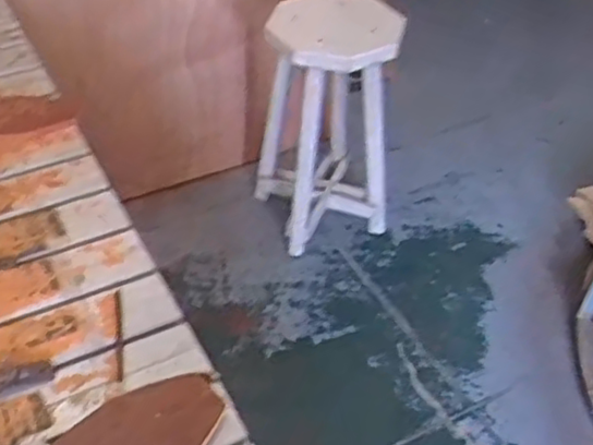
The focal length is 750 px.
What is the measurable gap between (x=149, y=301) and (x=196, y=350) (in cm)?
11.2

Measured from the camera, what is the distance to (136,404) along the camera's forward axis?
866mm

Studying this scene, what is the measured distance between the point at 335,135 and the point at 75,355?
1282 millimetres

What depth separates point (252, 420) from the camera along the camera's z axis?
1.689 meters

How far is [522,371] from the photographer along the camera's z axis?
1.857 m

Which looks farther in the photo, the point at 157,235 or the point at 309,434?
the point at 157,235

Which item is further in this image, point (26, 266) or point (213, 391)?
point (26, 266)

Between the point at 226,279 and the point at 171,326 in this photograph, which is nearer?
the point at 171,326

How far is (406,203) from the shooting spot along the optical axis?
2.344m

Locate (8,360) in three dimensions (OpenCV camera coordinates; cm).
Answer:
(-35.9, 17.1, 90.6)

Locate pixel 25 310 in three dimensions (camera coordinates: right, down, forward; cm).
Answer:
(-36.1, 11.7, 97.4)

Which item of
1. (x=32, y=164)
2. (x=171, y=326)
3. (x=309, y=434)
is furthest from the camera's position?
(x=309, y=434)

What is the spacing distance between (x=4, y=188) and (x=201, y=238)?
3.212 feet

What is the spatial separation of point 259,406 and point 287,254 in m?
0.517

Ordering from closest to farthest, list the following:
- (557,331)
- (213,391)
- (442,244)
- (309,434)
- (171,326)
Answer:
(213,391) < (171,326) < (309,434) < (557,331) < (442,244)

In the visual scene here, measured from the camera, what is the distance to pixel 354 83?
6.411ft

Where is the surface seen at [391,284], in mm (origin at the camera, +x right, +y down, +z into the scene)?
(256, 167, 2046)

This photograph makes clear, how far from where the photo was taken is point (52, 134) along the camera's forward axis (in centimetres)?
126.3

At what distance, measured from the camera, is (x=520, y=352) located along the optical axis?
74.54 inches

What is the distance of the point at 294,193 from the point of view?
2199 millimetres

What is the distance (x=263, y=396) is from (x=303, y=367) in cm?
13.0

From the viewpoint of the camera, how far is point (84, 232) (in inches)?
44.13

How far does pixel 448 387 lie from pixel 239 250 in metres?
0.675
